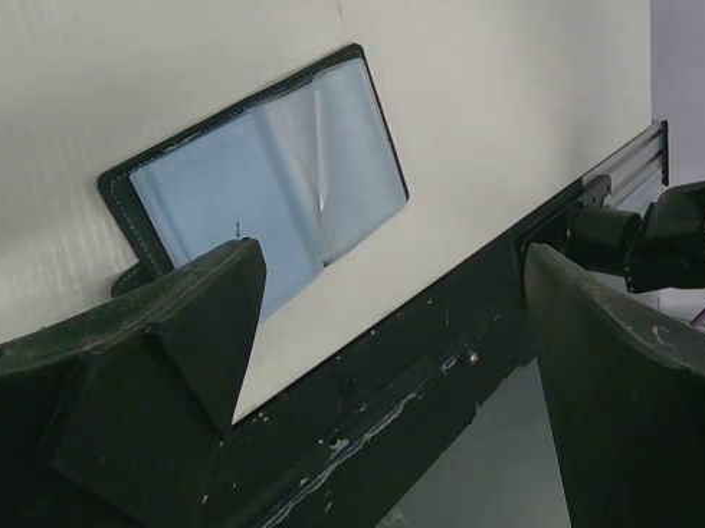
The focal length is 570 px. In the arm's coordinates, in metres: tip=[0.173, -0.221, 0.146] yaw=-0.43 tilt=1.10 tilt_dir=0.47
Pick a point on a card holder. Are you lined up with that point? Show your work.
Card holder: at (268, 190)
Spot straight below the gripper: (158, 202)
Error right in the image: about 0.054 m
Error up in the image: about 0.000 m
Image right, in the arm's axes = (cos(yaw), sin(yaw)) = (cos(-0.43), sin(-0.43)) = (0.909, -0.417)
Image up, in the arm's axes = (-sin(yaw), cos(yaw)) = (0.417, 0.909)
Move = error right * image right + error up * image up = 0.054 * (0.909, -0.417) + 0.000 * (0.417, 0.909) = (0.049, -0.023) m
Target = tip + move = (0.173, -0.221) + (0.049, -0.023) = (0.222, -0.244) m
Distance to move = sqrt(0.049^2 + (-0.023)^2) = 0.054 m
Lined up (within 0.02 m)? 0.054 >= 0.02, so no
